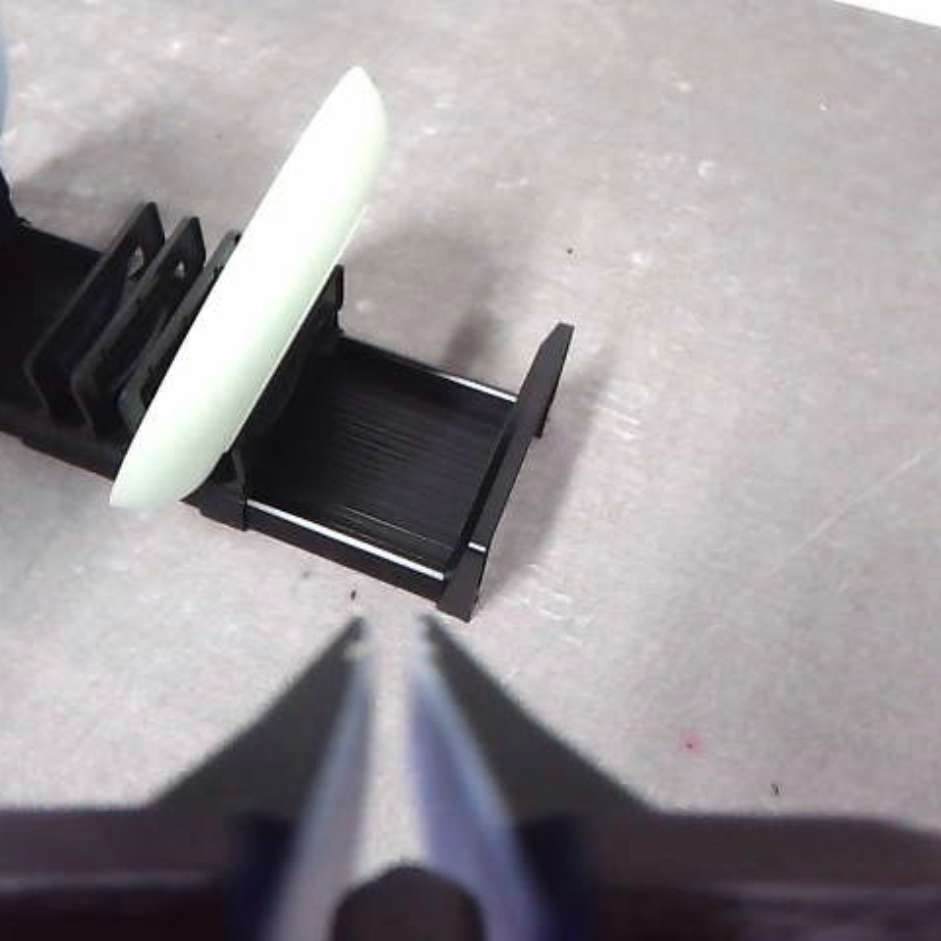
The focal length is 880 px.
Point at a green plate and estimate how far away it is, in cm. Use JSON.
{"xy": [257, 293], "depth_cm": 27.0}
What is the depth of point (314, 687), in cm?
10.2
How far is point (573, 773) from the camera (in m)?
0.086
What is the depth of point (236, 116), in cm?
55.9
